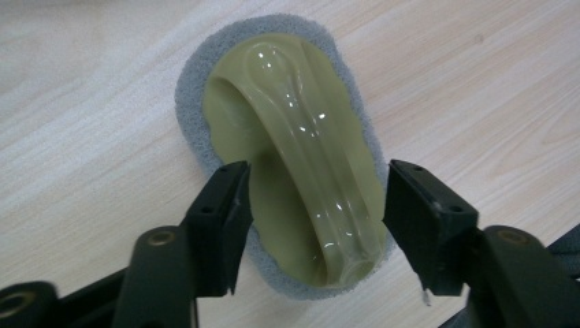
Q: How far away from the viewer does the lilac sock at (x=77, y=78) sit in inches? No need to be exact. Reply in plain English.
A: I'd need a view that shows the lilac sock, and this one doesn't.
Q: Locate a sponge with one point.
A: (x=286, y=144)
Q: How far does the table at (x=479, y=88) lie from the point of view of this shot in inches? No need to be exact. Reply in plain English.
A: Looks like 7 in.
